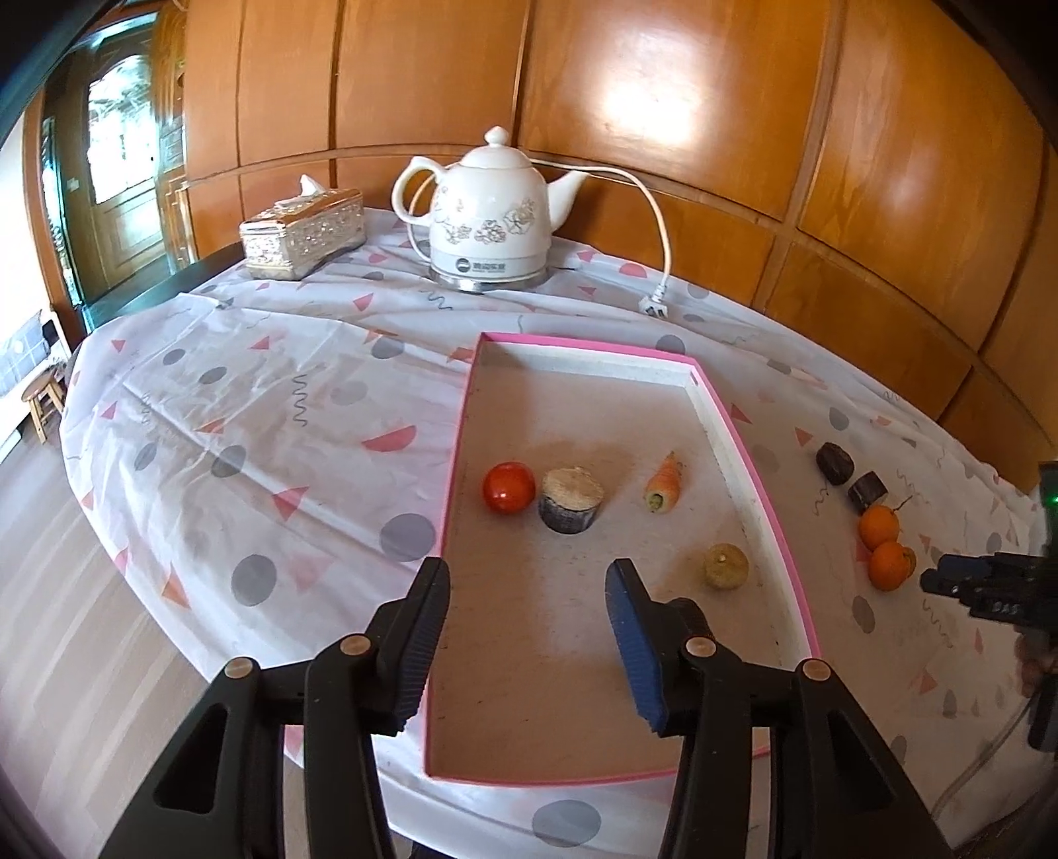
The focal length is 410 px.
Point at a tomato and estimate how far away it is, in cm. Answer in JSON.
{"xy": [508, 487], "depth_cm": 21.6}
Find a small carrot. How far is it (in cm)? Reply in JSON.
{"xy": [662, 487], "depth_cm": 22.9}
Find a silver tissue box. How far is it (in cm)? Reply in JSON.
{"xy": [299, 234], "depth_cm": 42.2}
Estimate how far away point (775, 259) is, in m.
0.41
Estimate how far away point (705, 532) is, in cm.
23.4
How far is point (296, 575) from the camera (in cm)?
18.7
